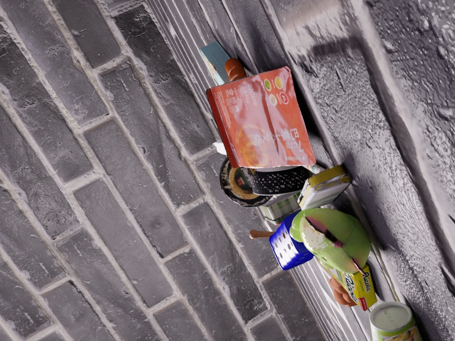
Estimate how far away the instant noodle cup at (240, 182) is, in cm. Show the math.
Edges: (222, 162), (263, 204)
Actual size ≈ 14.2 cm
Size in pixels = √((263 - 222)² + (204 - 162)²) = 59 px
Focal length ≈ 430 px
Distance = focal length · actual size / size in pixels = 430 · 14.2 / 59 = 103.5 cm
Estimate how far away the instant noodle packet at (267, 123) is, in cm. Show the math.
Edges: (249, 76), (274, 167)
Actual size ≈ 16.4 cm
Size in pixels = √((274 - 249)² + (167 - 76)²) = 94 px
Distance = focal length · actual size / size in pixels = 430 · 16.4 / 94 = 75.0 cm
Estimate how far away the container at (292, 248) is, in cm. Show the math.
Edges: (286, 216), (304, 263)
Actual size ≈ 10.4 cm
Size in pixels = √((304 - 286)² + (263 - 216)²) = 50 px
Distance = focal length · actual size / size in pixels = 430 · 10.4 / 50 = 89.4 cm
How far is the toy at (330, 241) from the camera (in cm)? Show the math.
Edges: (294, 217), (368, 255)
Actual size ≈ 14.5 cm
Size in pixels = √((368 - 294)² + (255 - 217)²) = 83 px
Distance = focal length · actual size / size in pixels = 430 · 14.5 / 83 = 75.1 cm
